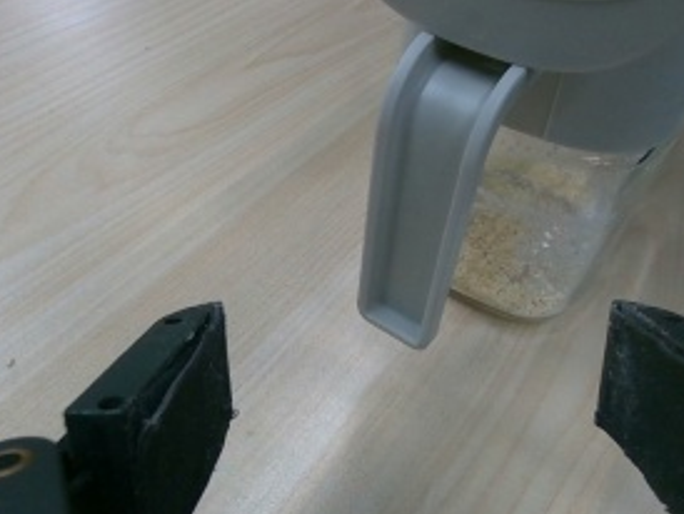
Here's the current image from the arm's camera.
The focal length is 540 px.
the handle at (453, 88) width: 2.1 cm.
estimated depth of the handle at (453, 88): 10.2 cm.
